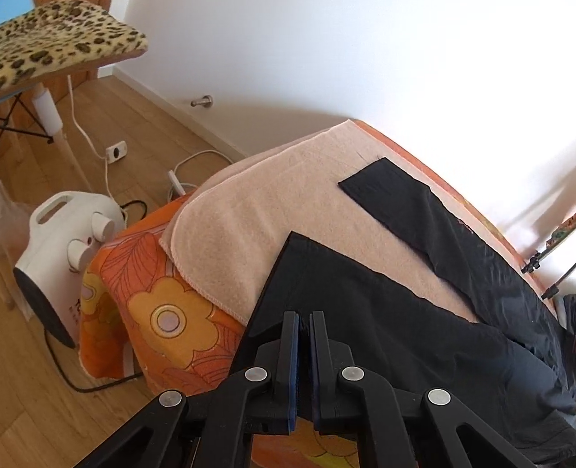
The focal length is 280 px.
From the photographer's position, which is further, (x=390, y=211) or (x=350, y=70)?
(x=350, y=70)

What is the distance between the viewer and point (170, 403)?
61 millimetres

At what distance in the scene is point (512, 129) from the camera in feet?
1.35

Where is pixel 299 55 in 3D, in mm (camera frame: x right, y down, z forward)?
(21, -449, 594)

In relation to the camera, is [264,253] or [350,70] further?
[350,70]

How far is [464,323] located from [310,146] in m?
0.30

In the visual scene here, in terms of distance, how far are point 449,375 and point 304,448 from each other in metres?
0.14

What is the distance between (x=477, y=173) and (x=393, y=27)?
0.38 meters

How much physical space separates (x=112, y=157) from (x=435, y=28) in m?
0.83

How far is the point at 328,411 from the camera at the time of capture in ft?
0.20

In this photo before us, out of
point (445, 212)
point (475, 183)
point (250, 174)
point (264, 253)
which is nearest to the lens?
point (264, 253)

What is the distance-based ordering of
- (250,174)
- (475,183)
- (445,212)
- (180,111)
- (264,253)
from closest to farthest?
(264,253)
(250,174)
(445,212)
(475,183)
(180,111)

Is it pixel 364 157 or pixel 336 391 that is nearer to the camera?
pixel 336 391

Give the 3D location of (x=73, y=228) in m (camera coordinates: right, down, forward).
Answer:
(-0.274, -0.011, 0.276)

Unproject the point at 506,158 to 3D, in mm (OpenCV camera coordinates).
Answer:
(471, -173, 452)

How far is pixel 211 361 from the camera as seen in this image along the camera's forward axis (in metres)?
0.15

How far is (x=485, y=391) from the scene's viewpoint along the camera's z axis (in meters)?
0.18

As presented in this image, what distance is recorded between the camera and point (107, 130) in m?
0.73

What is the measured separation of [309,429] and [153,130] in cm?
94.3

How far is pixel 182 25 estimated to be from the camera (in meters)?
0.69

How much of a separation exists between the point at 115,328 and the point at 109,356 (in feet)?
0.24

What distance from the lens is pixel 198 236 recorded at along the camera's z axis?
0.20 m

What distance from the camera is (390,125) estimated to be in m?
0.57
